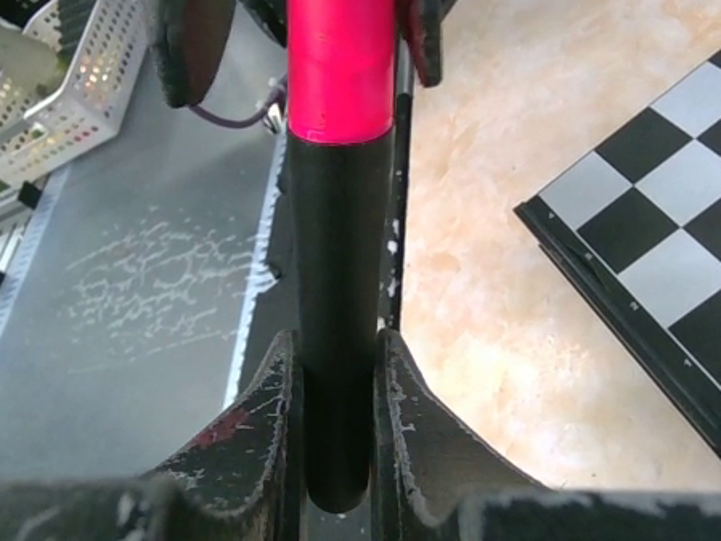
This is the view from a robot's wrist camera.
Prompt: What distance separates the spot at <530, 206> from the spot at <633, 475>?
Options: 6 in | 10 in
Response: 6 in

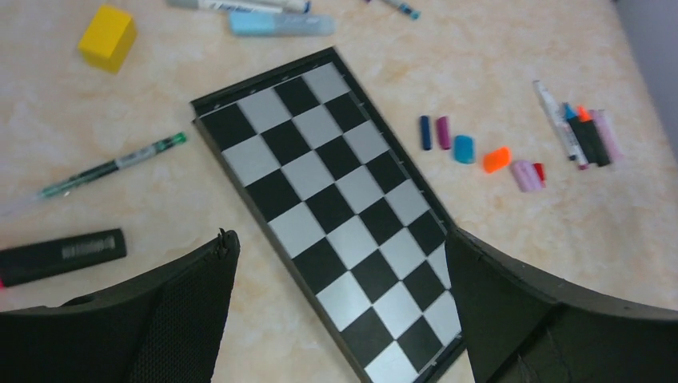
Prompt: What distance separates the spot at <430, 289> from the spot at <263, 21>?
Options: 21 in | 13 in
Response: 13 in

